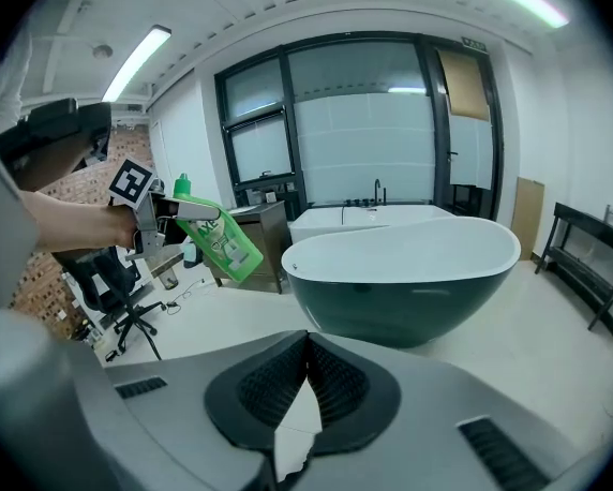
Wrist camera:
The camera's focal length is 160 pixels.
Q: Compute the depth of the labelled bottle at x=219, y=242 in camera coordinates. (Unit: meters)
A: 0.29 m
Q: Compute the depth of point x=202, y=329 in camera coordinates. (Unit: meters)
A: 1.06 m
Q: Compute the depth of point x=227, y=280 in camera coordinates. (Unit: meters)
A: 1.70 m
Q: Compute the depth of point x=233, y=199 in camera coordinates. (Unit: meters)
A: 2.03 m
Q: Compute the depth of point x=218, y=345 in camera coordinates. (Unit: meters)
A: 0.92 m
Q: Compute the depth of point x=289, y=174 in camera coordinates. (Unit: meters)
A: 1.80 m
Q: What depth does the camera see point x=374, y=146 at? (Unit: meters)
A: 1.50 m
